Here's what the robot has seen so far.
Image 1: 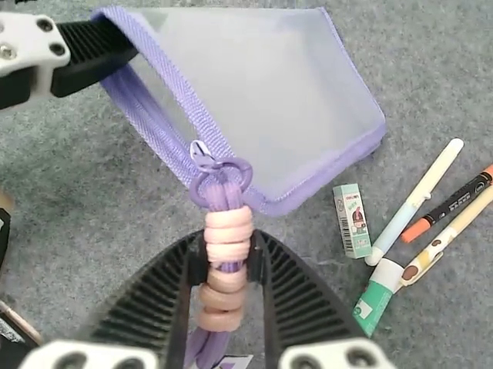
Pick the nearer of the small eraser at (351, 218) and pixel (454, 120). The small eraser at (351, 218).
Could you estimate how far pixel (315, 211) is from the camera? 292 millimetres.
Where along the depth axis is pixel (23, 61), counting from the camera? 123 millimetres.
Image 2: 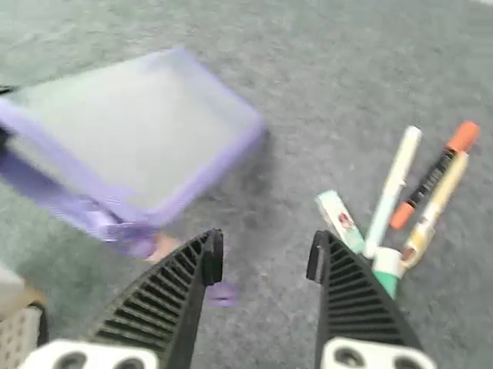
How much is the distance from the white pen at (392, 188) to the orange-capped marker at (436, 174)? 50 millimetres.
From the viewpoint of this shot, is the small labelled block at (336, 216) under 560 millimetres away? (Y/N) Y.
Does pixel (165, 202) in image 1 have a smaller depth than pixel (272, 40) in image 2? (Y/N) Y.
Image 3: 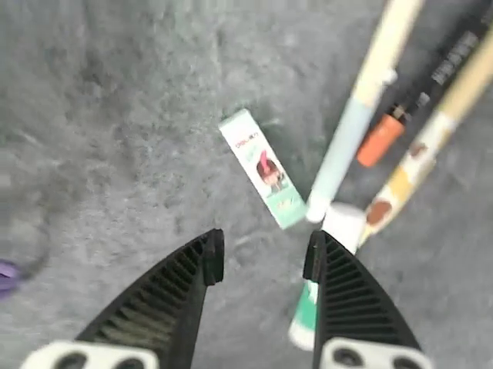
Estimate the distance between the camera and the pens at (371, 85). 169 millimetres.
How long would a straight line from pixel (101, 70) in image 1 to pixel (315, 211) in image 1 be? 196 millimetres.
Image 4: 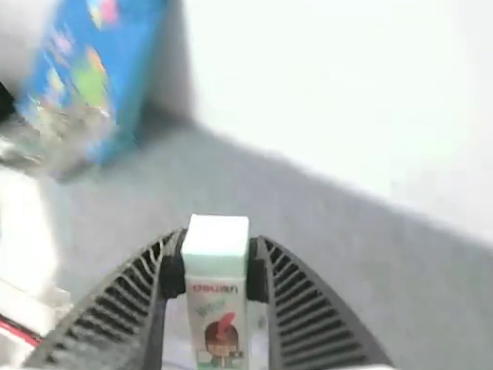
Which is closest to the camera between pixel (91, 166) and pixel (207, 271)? Pixel (207, 271).
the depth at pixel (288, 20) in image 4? 490 millimetres.
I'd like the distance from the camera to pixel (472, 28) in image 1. 352 millimetres.
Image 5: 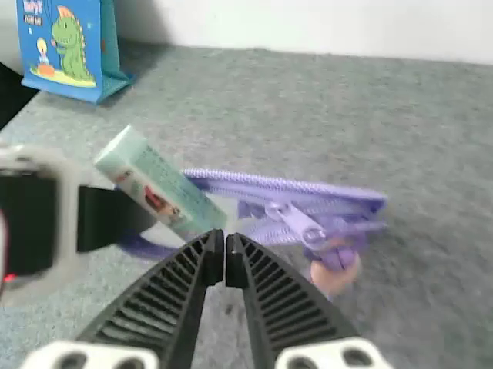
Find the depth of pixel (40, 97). 665 millimetres.
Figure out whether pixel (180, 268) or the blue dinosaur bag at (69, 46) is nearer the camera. Pixel (180, 268).
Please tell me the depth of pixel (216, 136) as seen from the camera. 468 millimetres.
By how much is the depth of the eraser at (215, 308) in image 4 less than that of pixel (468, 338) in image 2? 163 millimetres.
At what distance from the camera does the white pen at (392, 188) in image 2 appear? 331 millimetres.
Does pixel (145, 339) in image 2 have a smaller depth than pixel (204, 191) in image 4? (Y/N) Y.
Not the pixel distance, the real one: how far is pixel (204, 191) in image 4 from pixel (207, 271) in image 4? 450 millimetres.
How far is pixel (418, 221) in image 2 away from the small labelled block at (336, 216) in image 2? 78 millimetres.
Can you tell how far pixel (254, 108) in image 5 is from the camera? 482 millimetres.
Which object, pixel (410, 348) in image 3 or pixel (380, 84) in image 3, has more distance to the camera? Pixel (380, 84) in image 3.
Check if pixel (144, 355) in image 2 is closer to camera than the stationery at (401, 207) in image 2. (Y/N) Y.
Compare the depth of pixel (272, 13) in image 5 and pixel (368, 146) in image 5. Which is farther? Pixel (272, 13) in image 5.
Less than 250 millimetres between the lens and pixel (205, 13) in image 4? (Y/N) N.
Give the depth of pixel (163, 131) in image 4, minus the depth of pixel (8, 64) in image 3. 512 millimetres.
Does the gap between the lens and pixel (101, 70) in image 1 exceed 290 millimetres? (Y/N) N.
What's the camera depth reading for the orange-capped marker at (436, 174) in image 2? 342 millimetres.
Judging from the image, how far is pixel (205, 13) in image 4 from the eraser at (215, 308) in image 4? 501 millimetres.
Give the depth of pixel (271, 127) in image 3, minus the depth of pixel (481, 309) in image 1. -114 millimetres.
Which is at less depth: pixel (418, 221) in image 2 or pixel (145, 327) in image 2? Pixel (145, 327) in image 2.
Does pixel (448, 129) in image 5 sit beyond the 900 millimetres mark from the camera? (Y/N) N.
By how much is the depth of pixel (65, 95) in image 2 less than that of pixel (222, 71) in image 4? 366 millimetres.
